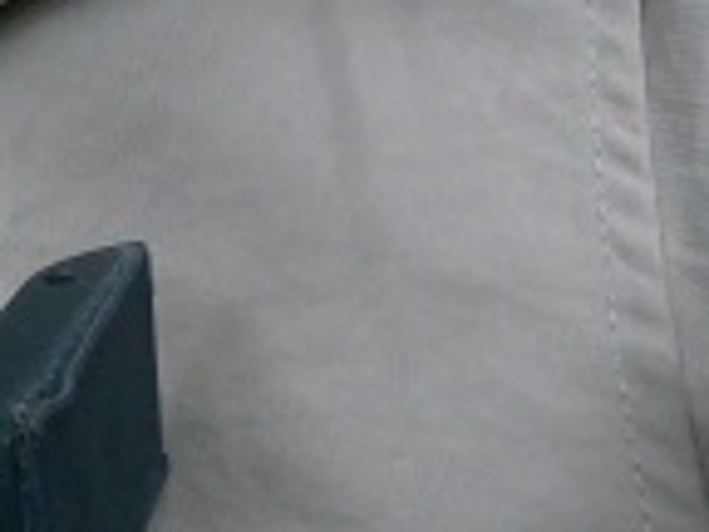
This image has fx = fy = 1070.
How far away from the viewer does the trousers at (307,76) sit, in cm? ~11.7 centimetres
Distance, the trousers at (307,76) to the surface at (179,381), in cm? ~3.7 centimetres
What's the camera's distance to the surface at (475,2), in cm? ~12.1 centimetres
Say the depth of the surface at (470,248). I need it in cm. ~10.5 centimetres
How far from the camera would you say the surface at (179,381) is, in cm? ~10.1 centimetres
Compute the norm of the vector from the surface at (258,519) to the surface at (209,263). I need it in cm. ~2.6 centimetres
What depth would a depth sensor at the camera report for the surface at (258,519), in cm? ~9.4 centimetres
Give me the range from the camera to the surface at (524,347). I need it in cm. ~10.1 centimetres
